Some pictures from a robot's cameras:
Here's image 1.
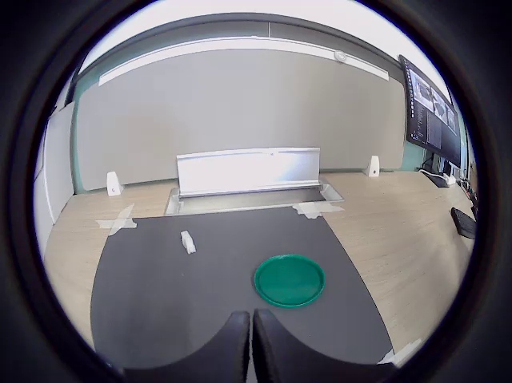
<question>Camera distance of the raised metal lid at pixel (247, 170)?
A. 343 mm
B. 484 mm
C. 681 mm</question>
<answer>B. 484 mm</answer>
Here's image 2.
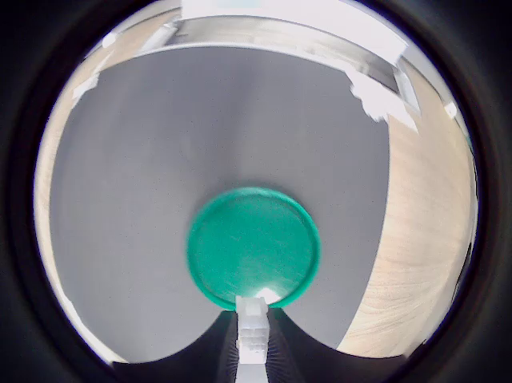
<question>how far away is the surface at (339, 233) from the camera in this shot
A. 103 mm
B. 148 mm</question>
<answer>B. 148 mm</answer>
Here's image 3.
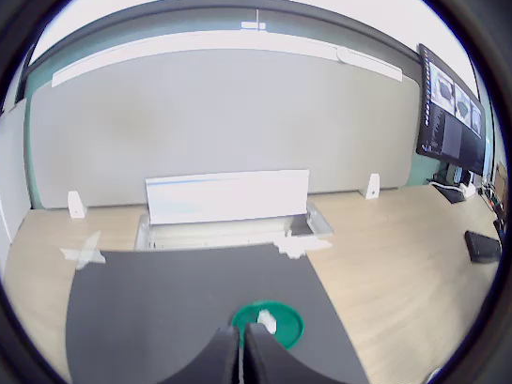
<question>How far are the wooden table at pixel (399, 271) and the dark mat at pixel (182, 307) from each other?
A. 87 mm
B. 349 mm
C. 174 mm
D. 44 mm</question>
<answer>B. 349 mm</answer>
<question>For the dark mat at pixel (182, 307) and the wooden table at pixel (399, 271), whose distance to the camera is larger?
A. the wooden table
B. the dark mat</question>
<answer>A. the wooden table</answer>
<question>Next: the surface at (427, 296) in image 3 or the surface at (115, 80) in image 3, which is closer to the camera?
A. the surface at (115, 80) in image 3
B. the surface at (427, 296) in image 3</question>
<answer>B. the surface at (427, 296) in image 3</answer>
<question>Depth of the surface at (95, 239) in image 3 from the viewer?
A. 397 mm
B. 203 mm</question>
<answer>A. 397 mm</answer>
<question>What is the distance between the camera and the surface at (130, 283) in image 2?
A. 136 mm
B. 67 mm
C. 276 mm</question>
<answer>A. 136 mm</answer>
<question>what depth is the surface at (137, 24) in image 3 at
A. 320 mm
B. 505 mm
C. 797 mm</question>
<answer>A. 320 mm</answer>
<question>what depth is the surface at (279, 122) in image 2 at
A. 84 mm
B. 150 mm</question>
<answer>B. 150 mm</answer>
